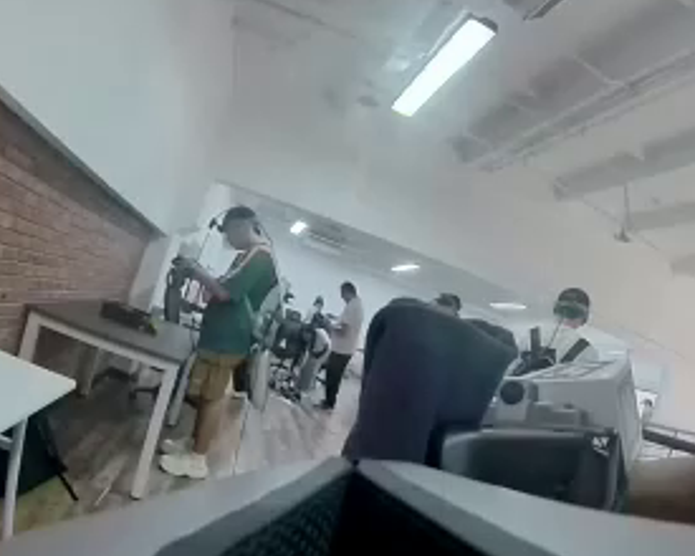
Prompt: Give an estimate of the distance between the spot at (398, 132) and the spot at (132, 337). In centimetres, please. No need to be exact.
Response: about 329 cm

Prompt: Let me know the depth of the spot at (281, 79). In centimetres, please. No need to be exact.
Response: about 345 cm

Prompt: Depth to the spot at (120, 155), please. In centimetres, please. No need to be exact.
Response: about 175 cm

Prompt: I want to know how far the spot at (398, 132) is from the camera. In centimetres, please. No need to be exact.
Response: about 396 cm

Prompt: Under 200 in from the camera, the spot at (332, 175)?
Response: yep

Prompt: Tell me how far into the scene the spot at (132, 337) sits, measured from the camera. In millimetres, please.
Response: about 1837 mm

